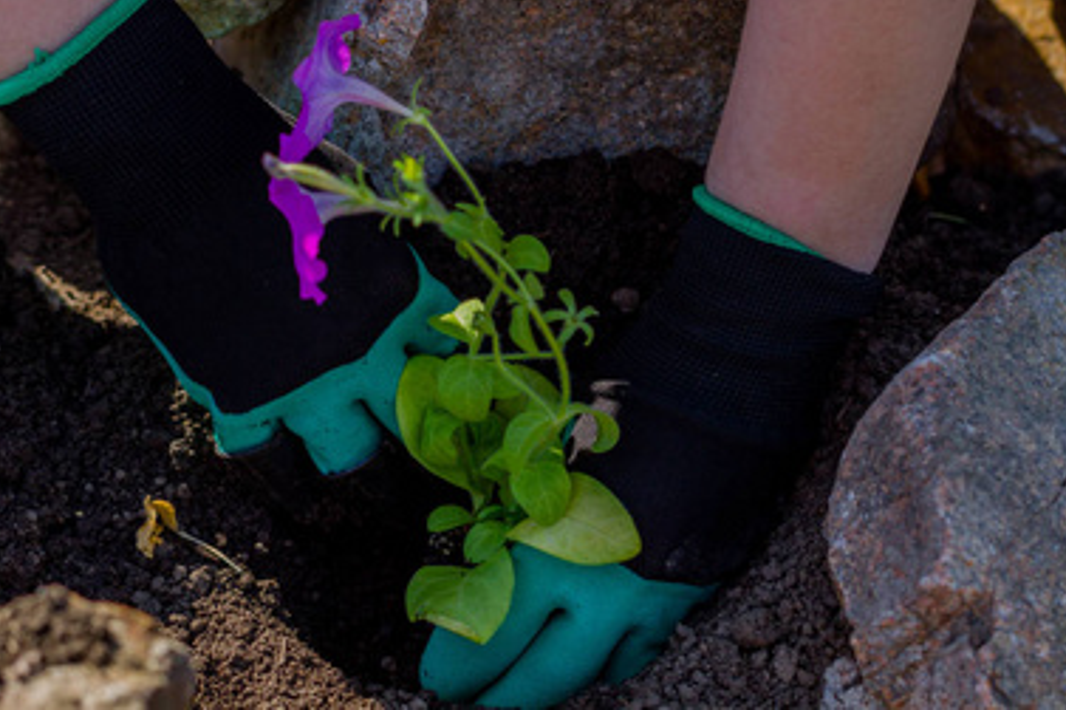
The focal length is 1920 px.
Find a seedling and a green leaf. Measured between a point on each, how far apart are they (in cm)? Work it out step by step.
Seedling: pixel (476, 383), depth ≈ 66.3 cm
Green leaf: pixel (583, 527), depth ≈ 67.5 cm
Difference in the image plane ≈ 6.4 cm
Depth difference = 67.5 − 66.3 = 1.2 cm
Straight-line distance = √(difference in the image plane² + depth difference²) = √(6.4² + 1.2²) = 6.5 cm
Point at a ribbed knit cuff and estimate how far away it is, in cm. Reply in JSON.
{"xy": [74, 46], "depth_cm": 70.5}
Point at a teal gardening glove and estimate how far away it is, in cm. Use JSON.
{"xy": [224, 241], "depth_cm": 73.9}
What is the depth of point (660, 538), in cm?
69.8
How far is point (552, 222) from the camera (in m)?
0.80
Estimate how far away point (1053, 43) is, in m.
0.89
